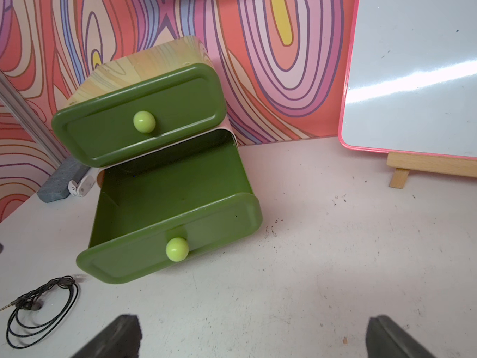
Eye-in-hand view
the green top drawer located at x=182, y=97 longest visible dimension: 20.2 centimeters
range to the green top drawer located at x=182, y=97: 29.7 centimeters
